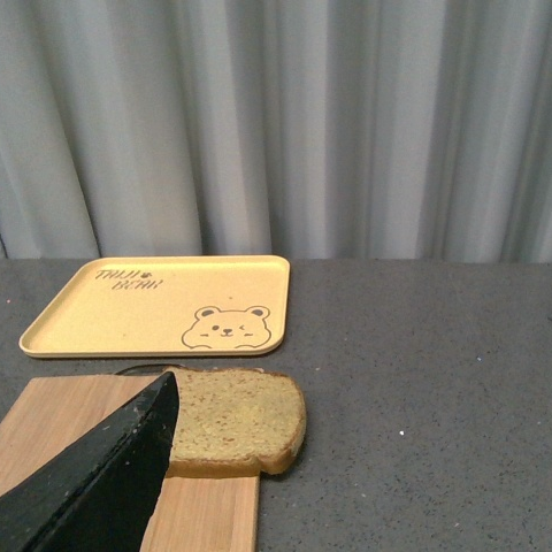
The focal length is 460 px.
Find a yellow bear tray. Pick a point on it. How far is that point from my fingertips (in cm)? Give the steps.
Where the fingertips would meet: at (355, 384), depth ≈ 10.0 cm
Yellow bear tray: at (125, 305), depth ≈ 62.3 cm
Ahead = object depth - fingertip depth = 62.3 - 10.0 = 52.3 cm
Right of the fingertips ≈ -27.1 cm
Down from the fingertips ≈ 1.0 cm
Distance = √(ahead² + right² + down²) = √(52.3² + (-27.1)² + 1.0²) = 58.9 cm
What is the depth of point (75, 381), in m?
0.47
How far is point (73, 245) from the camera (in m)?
0.73
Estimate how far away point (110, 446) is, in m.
0.07
